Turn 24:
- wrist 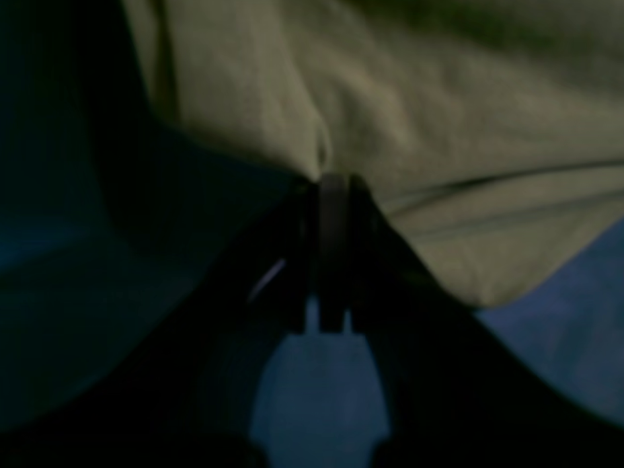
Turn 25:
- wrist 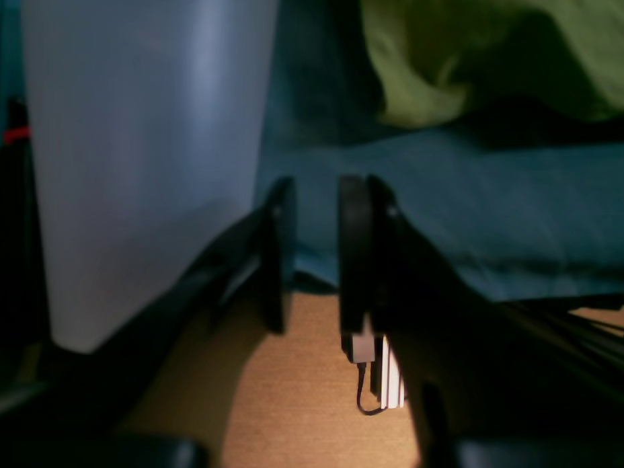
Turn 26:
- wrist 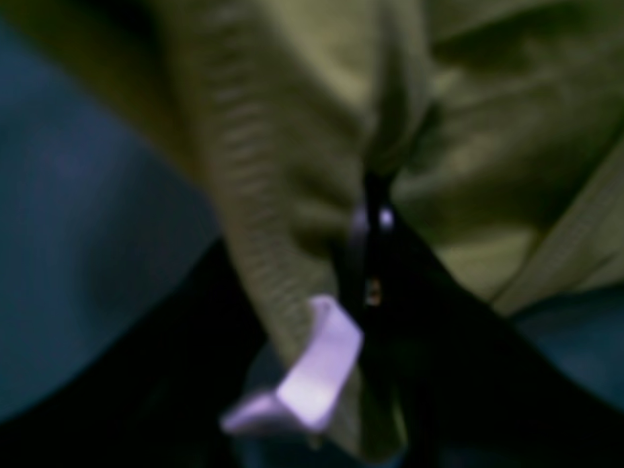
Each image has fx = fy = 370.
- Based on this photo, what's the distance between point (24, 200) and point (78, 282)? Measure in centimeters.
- 3.7 centimeters
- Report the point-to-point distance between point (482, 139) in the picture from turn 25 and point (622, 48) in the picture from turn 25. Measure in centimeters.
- 7.9 centimeters
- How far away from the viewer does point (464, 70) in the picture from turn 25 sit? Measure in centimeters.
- 17.5 centimeters
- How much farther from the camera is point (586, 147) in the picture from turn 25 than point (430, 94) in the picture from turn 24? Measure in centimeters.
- 4.9 centimeters
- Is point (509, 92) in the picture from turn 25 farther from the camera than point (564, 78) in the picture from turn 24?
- yes
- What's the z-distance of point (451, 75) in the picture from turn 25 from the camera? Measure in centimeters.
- 17.6 centimeters
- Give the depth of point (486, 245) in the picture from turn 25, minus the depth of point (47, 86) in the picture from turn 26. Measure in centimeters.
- 5.6 centimeters
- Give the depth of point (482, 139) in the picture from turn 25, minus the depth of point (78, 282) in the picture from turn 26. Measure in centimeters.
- 3.2 centimeters
